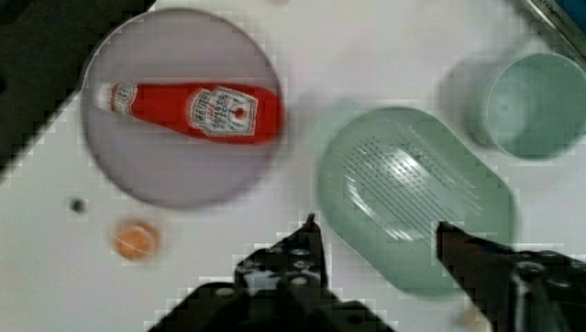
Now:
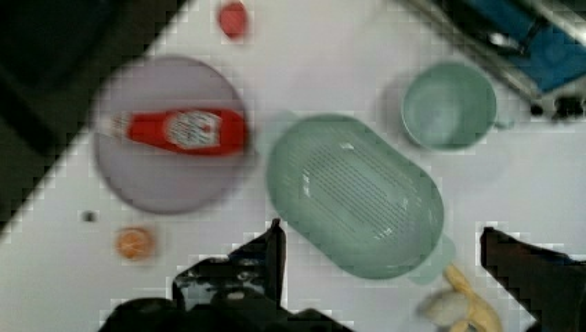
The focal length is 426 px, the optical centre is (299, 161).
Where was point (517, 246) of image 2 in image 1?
on the gripper
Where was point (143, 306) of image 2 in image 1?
on the gripper
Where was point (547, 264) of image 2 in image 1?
on the gripper
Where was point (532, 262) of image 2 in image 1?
on the gripper
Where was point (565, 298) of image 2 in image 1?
on the gripper
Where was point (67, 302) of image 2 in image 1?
out of view
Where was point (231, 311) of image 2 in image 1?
on the gripper
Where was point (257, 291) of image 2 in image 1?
on the gripper
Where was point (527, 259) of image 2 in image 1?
on the gripper
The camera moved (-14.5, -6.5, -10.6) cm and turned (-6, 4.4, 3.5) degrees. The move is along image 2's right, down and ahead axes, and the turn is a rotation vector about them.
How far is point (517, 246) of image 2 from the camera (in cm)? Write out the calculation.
Match in image 1: it moves with the camera, so can't triangulate
Depth ~ 14.9 cm
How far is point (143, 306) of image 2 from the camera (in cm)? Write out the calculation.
Match in image 1: it moves with the camera, so can't triangulate
Depth ~ 9.8 cm
